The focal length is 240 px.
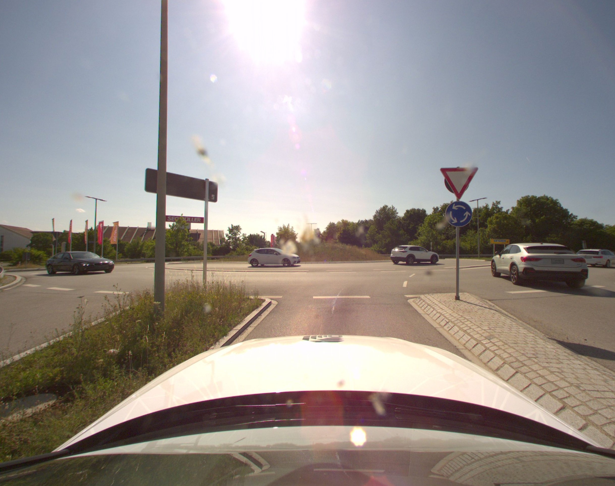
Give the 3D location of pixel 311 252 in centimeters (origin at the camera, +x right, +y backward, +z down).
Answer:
(43, -2950, 111)

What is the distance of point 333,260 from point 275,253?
850 centimetres

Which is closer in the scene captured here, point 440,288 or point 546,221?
point 440,288

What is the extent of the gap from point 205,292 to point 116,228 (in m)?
51.6

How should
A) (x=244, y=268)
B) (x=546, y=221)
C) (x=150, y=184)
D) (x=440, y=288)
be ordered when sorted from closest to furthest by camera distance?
(x=150, y=184), (x=440, y=288), (x=244, y=268), (x=546, y=221)

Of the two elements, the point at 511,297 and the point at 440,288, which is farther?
the point at 440,288

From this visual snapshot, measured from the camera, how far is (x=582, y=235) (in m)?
43.8

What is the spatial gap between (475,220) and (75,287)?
2644 inches

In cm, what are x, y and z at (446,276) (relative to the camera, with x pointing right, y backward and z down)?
(649, -1112, 156)

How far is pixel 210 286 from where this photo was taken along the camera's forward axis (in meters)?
5.95

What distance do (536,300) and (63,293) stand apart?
47.0 feet

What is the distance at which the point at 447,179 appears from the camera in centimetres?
554

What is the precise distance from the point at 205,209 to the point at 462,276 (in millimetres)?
11237

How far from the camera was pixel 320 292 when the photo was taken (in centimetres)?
756

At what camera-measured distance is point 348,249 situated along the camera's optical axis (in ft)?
96.9

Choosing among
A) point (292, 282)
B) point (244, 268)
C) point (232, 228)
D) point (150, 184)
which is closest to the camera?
point (150, 184)

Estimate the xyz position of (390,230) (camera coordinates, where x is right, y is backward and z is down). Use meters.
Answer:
(19.53, -56.40, -2.86)

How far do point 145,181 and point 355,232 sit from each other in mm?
70274

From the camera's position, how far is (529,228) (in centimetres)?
4736

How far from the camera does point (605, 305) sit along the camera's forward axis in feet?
17.8

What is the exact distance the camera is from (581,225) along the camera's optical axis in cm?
4755

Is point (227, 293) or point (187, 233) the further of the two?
point (187, 233)

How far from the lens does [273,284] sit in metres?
9.43
